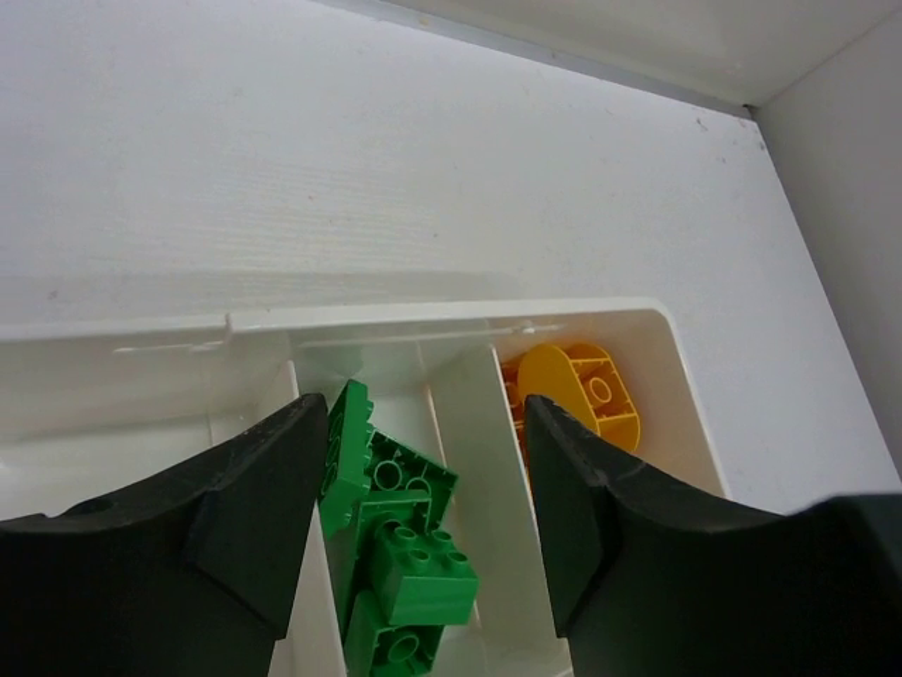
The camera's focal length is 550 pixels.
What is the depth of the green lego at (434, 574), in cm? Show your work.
Real size ≈ 4.0 cm
Edges: (369, 574), (474, 574)
Size in pixels = 474 - 369 = 105 px
Depth = focal length × real size / size in pixels = 550 × 4.0 / 105 = 21.0 cm
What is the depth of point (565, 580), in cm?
9.8
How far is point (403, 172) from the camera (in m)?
0.333
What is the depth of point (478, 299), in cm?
33.0
